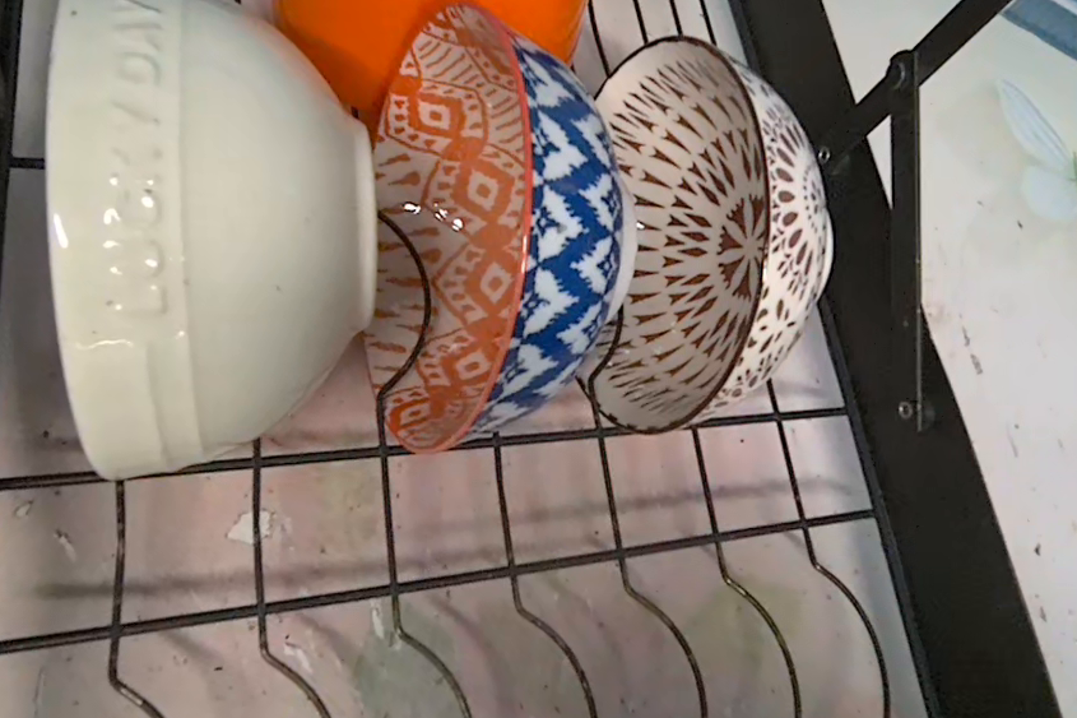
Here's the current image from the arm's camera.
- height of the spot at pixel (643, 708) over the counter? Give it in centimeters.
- 0.0 cm.
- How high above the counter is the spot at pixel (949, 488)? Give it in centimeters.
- 5.8 cm.
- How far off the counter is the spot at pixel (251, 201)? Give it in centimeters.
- 11.2 cm.
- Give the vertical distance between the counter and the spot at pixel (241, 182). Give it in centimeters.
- 11.4 cm.
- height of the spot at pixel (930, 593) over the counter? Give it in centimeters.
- 3.7 cm.
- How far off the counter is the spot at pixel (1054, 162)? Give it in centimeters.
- 0.0 cm.
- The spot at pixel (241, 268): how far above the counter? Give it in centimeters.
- 10.6 cm.
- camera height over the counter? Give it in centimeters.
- 27.3 cm.
